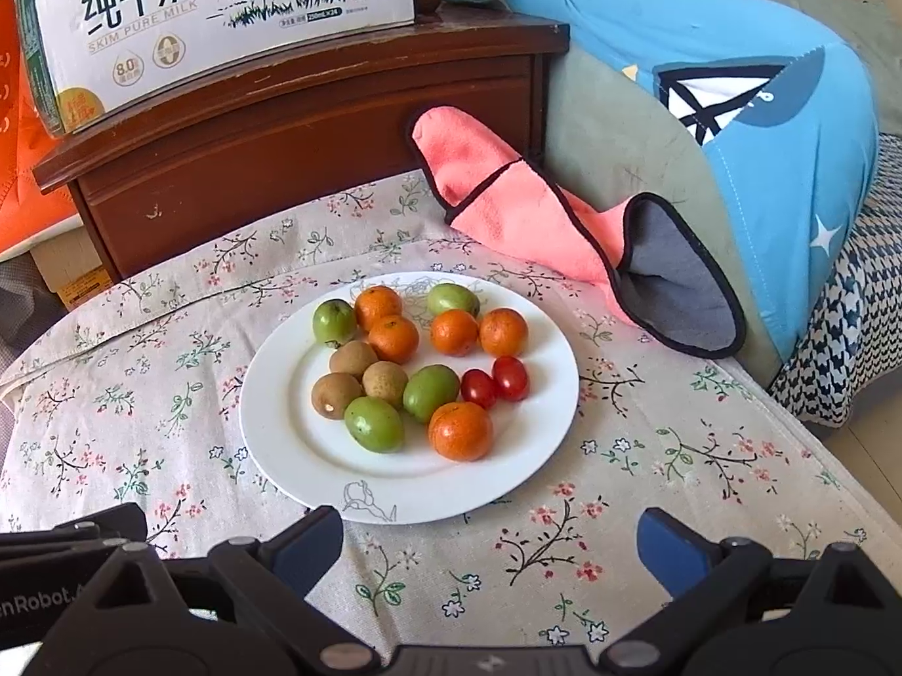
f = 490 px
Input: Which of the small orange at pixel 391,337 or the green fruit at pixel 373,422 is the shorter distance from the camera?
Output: The green fruit
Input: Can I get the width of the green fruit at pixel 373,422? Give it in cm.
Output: ~3.5 cm
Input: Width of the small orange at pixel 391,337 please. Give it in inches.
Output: ~1.2 in
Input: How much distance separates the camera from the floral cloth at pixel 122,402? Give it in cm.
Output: ~29.1 cm
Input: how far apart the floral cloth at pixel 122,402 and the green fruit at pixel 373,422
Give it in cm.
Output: ~22.1 cm
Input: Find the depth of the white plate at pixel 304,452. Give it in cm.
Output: ~25.3 cm
